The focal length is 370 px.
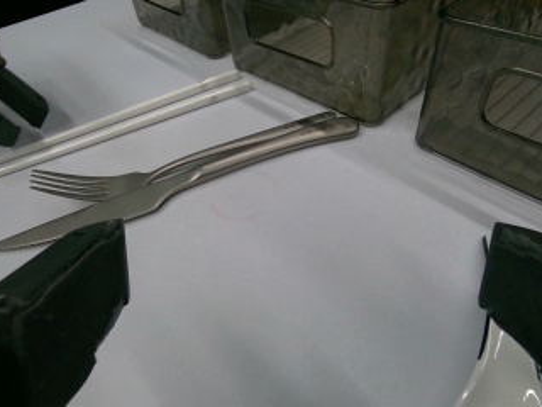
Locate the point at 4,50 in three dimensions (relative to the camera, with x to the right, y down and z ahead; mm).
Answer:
(-311, -179, 421)

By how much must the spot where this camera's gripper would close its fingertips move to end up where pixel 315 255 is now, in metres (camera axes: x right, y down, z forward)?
(0.015, 0.019, 0.067)

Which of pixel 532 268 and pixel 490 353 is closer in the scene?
pixel 532 268

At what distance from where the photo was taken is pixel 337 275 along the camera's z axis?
0.559 ft

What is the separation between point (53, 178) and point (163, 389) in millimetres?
164

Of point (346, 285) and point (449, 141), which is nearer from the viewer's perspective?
point (346, 285)

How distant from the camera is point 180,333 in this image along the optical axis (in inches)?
6.38

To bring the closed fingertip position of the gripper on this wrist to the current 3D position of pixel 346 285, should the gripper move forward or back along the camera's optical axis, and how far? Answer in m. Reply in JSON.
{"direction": "forward", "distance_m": 0.054}

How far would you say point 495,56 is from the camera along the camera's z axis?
0.549ft

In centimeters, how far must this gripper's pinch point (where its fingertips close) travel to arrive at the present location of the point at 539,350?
6.5

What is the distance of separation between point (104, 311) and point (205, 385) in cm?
8.8

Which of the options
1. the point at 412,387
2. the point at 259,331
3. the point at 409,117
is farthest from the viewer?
the point at 409,117

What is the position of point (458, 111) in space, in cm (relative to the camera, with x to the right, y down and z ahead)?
(9.9, -4.9, 19.5)

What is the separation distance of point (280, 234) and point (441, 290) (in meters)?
0.079

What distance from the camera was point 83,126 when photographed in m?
0.285

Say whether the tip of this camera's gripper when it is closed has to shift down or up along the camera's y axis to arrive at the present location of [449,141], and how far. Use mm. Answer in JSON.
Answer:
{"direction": "up", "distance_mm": 41}

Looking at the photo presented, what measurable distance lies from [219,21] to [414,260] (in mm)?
257

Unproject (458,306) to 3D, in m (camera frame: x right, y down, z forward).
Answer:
(0.078, 0.043, 0.153)

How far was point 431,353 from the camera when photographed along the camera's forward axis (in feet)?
0.467

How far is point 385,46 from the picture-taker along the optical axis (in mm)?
209

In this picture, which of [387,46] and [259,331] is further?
[387,46]

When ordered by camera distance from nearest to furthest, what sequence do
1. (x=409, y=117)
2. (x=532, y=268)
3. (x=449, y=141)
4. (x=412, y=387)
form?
(x=532, y=268)
(x=412, y=387)
(x=449, y=141)
(x=409, y=117)

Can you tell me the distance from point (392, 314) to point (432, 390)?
0.031 m

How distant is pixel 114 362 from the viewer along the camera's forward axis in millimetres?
157

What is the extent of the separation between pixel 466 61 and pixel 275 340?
15.8 centimetres

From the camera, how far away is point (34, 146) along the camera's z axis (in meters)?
0.275

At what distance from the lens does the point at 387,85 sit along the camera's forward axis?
0.229 m
